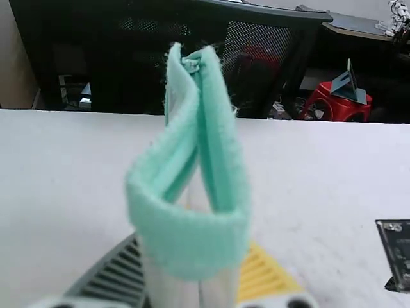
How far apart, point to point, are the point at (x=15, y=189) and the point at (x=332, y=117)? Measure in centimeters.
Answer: 168.1 centimetres
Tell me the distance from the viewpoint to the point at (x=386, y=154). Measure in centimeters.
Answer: 52.0 centimetres
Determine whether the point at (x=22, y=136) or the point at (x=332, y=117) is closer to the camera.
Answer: the point at (x=22, y=136)
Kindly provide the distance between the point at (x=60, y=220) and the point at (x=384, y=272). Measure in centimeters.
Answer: 35.0 centimetres
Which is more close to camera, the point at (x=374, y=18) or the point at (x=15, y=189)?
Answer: the point at (x=15, y=189)
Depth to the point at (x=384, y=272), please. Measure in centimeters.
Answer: 31.0 centimetres
